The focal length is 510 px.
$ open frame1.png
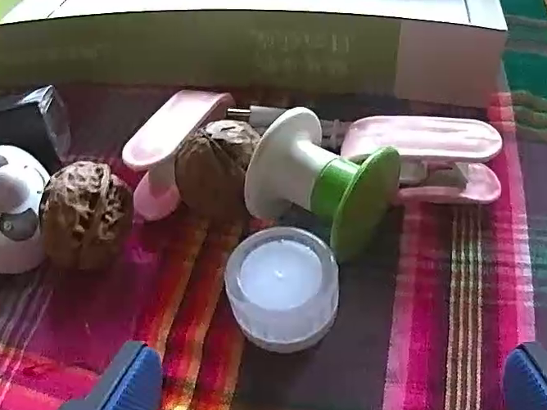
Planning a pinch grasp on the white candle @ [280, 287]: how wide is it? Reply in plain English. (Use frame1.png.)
Around 0.027 meters, I'd say.
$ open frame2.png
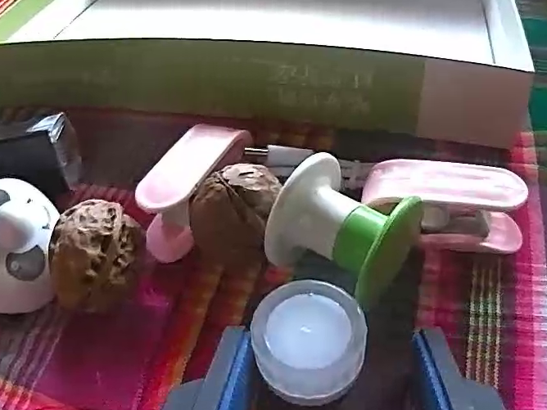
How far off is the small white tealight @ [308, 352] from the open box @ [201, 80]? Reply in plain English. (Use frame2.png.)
About 0.113 meters.
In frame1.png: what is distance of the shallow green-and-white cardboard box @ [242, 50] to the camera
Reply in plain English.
0.177 meters.
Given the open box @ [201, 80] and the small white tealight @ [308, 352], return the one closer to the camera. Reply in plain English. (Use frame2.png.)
The small white tealight.
